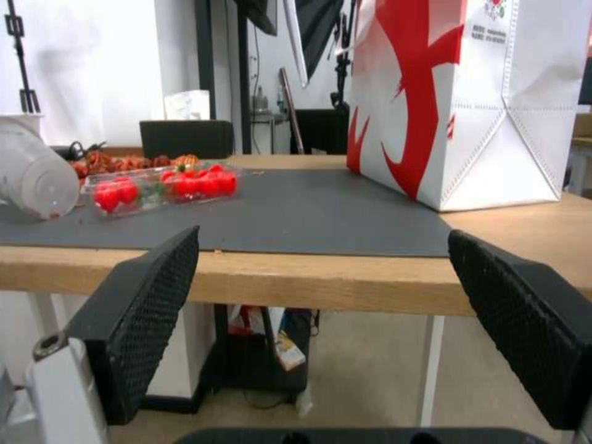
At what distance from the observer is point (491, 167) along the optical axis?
0.386 m

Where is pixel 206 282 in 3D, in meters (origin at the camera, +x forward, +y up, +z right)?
(0.255, -0.038, -0.078)

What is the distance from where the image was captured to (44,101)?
0.934 m

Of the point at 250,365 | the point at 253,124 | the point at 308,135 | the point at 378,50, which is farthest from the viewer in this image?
the point at 308,135

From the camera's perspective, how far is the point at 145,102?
89.6 cm

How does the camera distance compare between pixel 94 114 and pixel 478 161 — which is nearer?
pixel 478 161

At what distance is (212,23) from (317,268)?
108.4 cm

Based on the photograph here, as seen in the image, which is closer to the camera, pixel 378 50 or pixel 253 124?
pixel 378 50

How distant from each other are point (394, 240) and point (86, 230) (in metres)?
0.345

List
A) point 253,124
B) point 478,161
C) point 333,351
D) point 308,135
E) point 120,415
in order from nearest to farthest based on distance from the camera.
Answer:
point 120,415 → point 478,161 → point 333,351 → point 253,124 → point 308,135

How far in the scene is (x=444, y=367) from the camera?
139.6 cm

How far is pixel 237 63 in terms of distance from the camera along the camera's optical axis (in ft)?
4.594

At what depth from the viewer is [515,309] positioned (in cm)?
8.6

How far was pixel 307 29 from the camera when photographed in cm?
139.2

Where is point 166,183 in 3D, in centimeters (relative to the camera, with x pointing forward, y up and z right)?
(40.7, 4.0, -17.8)

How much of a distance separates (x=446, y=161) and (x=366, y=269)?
0.194m

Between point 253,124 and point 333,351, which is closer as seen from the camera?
point 333,351

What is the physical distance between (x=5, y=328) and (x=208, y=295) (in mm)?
1432

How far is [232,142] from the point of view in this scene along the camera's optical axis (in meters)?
0.897

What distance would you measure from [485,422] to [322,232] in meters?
1.226

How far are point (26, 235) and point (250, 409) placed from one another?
3.446ft

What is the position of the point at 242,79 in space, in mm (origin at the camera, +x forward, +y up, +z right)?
(1434, 517, -263)

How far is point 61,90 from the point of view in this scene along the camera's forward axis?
92.2 centimetres
